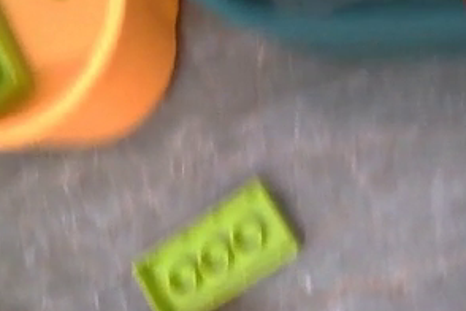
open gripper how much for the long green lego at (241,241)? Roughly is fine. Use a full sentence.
The breadth of the long green lego at (241,241) is about 3 cm.
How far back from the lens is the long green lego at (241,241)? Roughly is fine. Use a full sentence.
The distance from the camera to the long green lego at (241,241) is 24 cm.
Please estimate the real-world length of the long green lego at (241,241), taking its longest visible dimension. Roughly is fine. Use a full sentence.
From one end to the other, the long green lego at (241,241) is roughly 7 cm.
